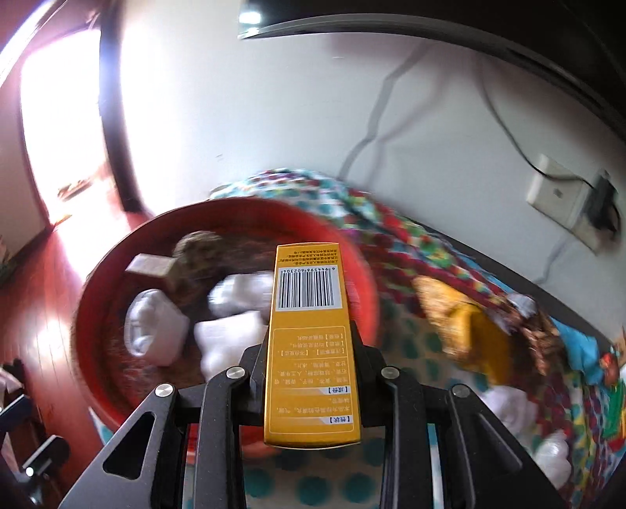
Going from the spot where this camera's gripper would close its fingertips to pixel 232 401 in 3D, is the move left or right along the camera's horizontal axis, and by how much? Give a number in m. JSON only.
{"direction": "left", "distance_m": 0.027}

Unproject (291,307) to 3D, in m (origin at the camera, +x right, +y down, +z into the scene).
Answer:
(-0.008, 0.016, 0.089)

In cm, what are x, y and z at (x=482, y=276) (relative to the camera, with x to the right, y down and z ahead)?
(23.9, 1.5, 27.7)

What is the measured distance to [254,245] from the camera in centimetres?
30.8

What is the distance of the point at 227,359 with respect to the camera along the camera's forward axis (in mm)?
149

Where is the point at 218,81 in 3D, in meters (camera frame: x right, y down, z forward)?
(-0.250, -0.488, 0.463)

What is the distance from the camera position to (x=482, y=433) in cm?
4.7

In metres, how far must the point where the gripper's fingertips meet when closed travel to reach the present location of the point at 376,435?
0.11

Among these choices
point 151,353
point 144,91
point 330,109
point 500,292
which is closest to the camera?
point 151,353

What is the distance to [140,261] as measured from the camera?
0.23 metres

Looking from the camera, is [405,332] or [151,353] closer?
[151,353]

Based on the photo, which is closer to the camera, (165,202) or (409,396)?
(409,396)

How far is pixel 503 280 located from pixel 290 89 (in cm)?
52.0

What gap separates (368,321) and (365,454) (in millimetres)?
111

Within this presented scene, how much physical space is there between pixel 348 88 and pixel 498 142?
260 millimetres

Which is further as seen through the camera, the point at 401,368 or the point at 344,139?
the point at 344,139

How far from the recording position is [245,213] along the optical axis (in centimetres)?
33.1

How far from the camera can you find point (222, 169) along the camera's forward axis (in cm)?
64.3

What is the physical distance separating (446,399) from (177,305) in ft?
0.82

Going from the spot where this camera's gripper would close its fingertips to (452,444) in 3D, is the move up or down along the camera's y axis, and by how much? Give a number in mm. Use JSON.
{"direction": "down", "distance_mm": 21}

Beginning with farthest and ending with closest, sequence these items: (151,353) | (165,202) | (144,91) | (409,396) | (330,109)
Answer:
(165,202) > (144,91) > (330,109) > (151,353) > (409,396)

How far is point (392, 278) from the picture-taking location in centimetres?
27.8

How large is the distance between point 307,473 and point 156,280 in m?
0.23

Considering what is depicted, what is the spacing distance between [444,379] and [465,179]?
0.966 feet

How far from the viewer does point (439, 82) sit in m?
0.24

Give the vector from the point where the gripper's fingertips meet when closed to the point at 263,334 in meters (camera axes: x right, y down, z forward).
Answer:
(-0.035, 0.011, 0.030)

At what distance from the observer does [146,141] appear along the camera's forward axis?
2.955 feet
